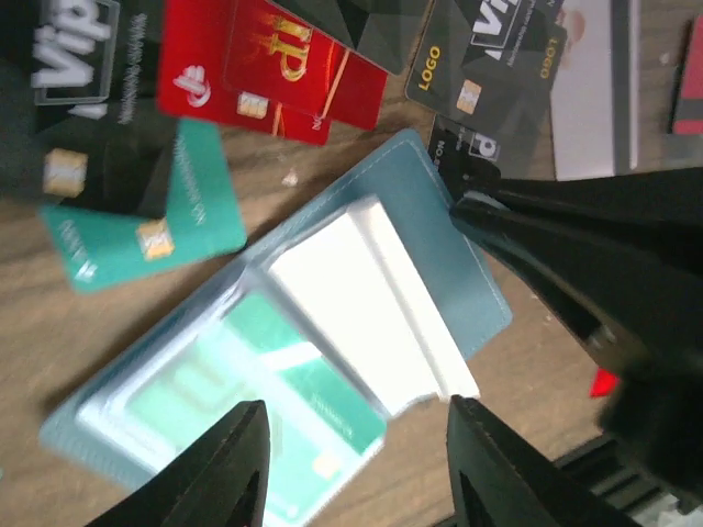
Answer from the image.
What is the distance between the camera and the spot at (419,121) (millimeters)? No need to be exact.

about 162 mm

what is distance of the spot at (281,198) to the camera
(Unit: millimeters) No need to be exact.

about 149 mm

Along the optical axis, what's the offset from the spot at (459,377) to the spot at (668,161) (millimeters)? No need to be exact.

about 56 mm

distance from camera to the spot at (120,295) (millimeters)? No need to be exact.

about 137 mm

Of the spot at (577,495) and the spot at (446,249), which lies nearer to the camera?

the spot at (577,495)

